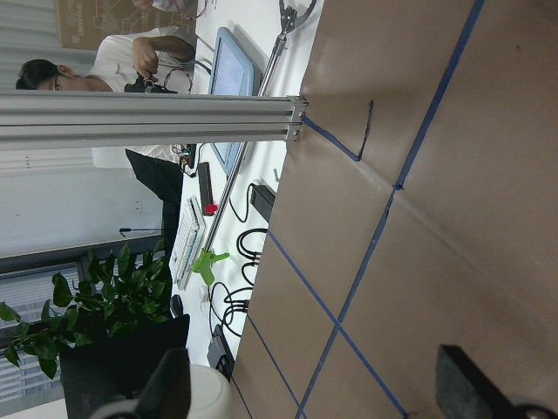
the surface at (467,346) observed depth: 42.9 cm.
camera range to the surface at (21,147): 45.1 cm.
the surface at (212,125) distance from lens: 55.1 cm.
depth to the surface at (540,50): 33.4 cm.
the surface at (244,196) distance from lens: 101.3 cm.
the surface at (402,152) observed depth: 47.4 cm.
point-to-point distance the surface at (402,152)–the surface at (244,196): 58.8 cm.
